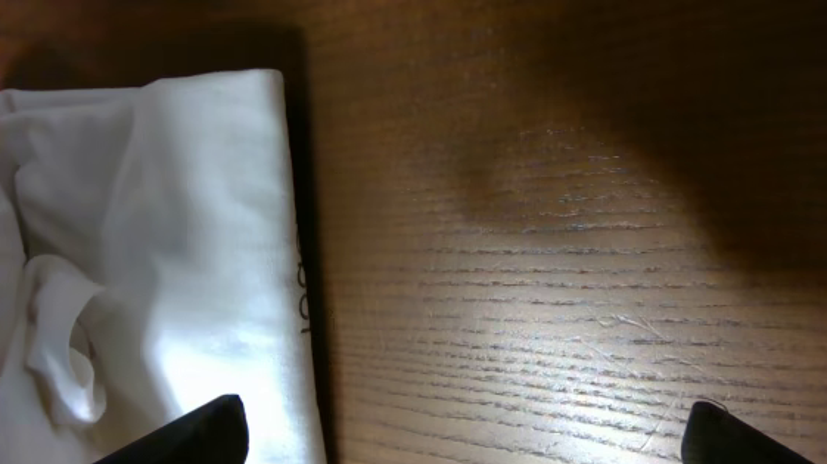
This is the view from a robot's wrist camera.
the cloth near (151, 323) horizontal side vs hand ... left
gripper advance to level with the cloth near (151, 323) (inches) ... 4
